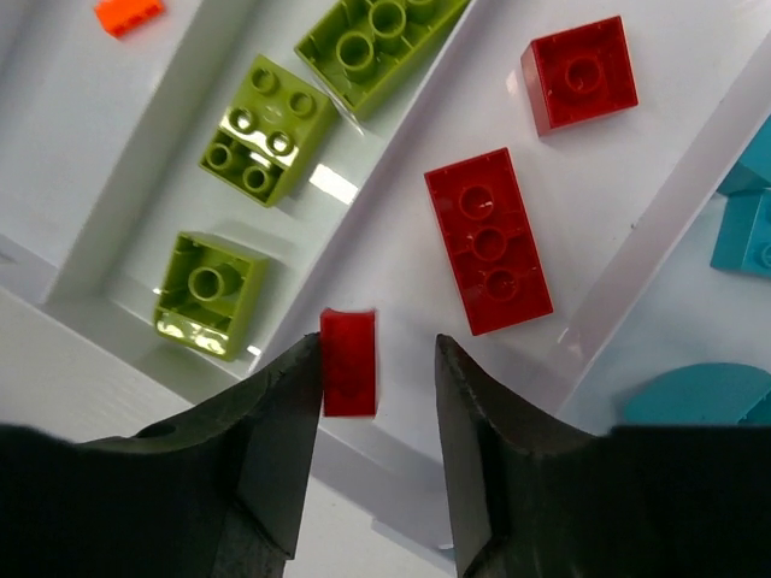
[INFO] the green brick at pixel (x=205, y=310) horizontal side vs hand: left
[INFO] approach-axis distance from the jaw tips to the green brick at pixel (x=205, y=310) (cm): 3
